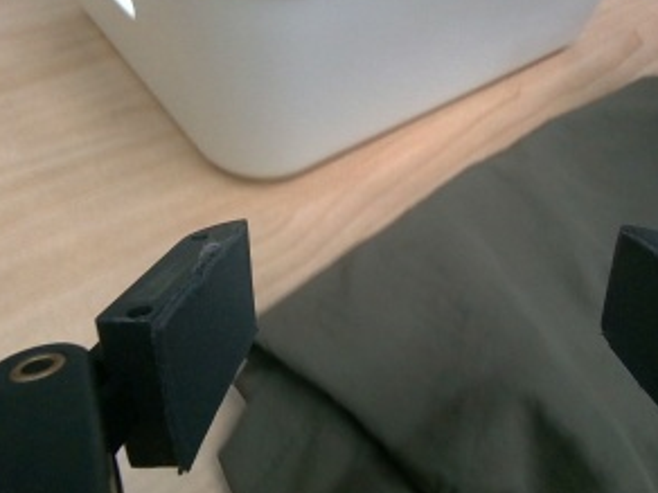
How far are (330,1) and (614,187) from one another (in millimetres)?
149

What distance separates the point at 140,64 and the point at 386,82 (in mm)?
108

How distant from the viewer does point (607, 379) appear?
161 millimetres

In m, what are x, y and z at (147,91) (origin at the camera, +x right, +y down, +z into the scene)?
(-0.086, -0.075, 0.245)

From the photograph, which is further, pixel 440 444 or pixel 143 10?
pixel 143 10

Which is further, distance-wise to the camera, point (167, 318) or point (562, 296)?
point (562, 296)

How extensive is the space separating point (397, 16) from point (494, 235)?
9.0 cm

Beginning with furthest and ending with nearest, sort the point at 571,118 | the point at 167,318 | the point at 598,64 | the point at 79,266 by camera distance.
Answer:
1. the point at 598,64
2. the point at 571,118
3. the point at 79,266
4. the point at 167,318

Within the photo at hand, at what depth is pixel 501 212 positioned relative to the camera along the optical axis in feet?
0.646

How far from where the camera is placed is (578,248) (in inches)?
7.41

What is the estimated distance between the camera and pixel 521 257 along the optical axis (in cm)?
18.5

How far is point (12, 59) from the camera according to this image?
252 millimetres

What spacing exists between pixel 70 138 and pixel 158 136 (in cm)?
3.6

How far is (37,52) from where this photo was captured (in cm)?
25.6

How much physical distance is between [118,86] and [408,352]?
0.192 m

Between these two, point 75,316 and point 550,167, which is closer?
point 75,316

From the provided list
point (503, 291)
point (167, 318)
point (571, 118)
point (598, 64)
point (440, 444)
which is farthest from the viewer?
point (598, 64)

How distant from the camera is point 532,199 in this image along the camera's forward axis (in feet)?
0.657

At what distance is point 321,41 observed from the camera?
159 millimetres

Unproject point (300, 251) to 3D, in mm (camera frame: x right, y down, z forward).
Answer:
(-11, 2, 200)

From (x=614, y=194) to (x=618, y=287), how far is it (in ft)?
0.461

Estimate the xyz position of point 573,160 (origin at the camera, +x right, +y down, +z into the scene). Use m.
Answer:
(0.113, -0.039, 0.213)

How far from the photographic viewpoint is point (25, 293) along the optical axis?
18.4cm
